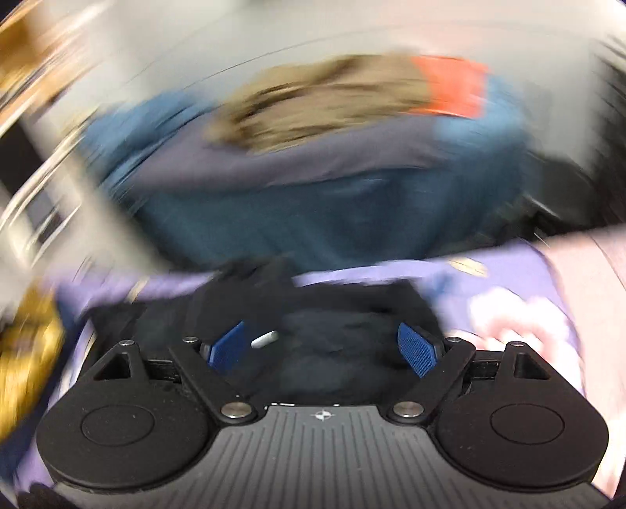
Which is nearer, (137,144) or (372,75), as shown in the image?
(372,75)

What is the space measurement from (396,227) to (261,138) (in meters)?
0.412

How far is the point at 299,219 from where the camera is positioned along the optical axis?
0.798 meters

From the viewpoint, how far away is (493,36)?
2.246ft

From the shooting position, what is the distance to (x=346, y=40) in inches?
38.65

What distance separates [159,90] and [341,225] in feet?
5.885

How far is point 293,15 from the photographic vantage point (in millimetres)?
968

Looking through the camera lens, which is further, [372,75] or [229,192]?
[229,192]

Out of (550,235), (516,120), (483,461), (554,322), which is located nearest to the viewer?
(483,461)

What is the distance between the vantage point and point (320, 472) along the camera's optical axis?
0.041 meters

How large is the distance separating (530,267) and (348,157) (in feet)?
1.384

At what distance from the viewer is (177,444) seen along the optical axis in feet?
0.142

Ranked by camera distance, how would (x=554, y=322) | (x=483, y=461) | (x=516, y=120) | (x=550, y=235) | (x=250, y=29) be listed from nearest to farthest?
1. (x=483, y=461)
2. (x=554, y=322)
3. (x=516, y=120)
4. (x=550, y=235)
5. (x=250, y=29)

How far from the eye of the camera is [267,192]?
771mm

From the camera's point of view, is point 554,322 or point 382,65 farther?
point 382,65

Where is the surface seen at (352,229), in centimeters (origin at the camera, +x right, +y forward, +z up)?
(8.4, 74.4, 7.9)

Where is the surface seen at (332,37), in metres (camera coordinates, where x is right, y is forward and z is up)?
(0.054, 0.995, 0.953)

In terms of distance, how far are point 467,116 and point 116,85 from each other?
232.2cm

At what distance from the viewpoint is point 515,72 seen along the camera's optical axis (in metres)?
0.738

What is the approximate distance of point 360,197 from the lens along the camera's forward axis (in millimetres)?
655

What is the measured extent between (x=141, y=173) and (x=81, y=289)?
0.672 m

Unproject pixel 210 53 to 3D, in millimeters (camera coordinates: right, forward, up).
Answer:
(-603, 1259, 1147)

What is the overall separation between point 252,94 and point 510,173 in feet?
2.515
